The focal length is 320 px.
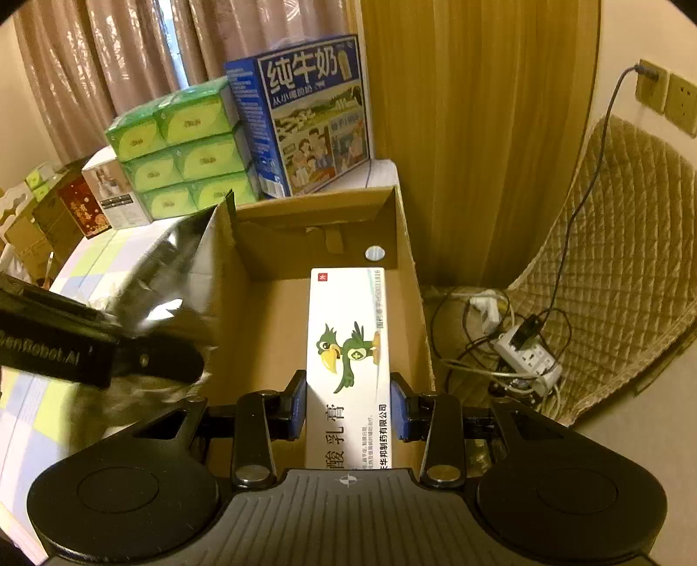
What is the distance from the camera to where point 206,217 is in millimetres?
292

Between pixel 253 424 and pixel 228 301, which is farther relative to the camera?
pixel 228 301

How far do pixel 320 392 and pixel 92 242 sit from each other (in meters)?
0.785

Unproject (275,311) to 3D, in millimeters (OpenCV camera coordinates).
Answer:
(-88, 16, 398)

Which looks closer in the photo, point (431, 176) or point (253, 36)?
point (431, 176)

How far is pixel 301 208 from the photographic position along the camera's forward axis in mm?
335

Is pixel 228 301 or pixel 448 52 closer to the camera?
pixel 228 301

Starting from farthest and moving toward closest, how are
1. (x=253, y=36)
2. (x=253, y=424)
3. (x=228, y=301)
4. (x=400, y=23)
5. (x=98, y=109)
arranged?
1. (x=98, y=109)
2. (x=253, y=36)
3. (x=400, y=23)
4. (x=228, y=301)
5. (x=253, y=424)

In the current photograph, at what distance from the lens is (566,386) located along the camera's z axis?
0.532 meters

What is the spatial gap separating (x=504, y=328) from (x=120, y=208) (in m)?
0.890

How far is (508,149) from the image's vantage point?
0.559 m

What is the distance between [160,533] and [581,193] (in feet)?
2.310

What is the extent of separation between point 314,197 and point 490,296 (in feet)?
1.789

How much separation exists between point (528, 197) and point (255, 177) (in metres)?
0.589

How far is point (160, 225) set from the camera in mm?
579

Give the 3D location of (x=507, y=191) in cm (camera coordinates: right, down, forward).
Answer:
(36.1, -24.1, 63.8)

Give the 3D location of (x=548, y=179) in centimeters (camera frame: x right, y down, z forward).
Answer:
(45.4, -27.1, 59.6)

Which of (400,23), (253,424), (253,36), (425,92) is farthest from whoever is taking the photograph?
(253,36)

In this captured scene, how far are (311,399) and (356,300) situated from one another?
0.045 m

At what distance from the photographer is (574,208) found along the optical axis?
0.515m

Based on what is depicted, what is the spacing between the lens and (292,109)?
1.420ft

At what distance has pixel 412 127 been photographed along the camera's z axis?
21.67 inches

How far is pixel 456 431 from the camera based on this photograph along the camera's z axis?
0.071 m
